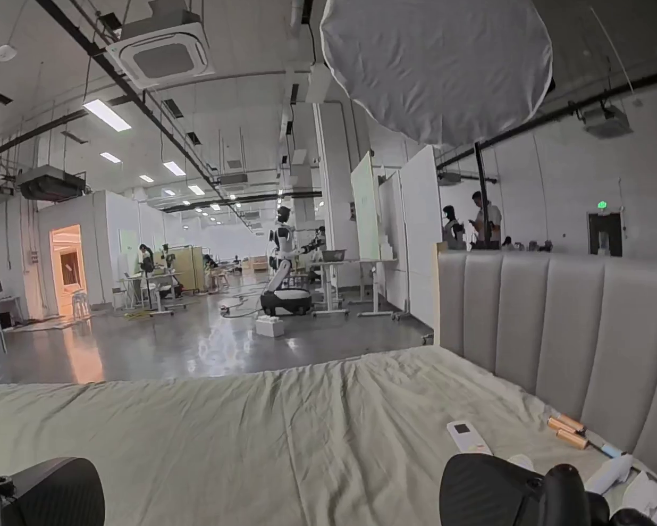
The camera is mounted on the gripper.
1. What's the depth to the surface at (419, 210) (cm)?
305 cm.
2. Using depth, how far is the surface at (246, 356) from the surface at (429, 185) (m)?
2.31 m.
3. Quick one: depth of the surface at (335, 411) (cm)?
66 cm.
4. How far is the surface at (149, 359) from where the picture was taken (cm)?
254 cm.
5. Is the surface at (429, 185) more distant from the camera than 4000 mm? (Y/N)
N.
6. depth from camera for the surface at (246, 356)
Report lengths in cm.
258 cm.
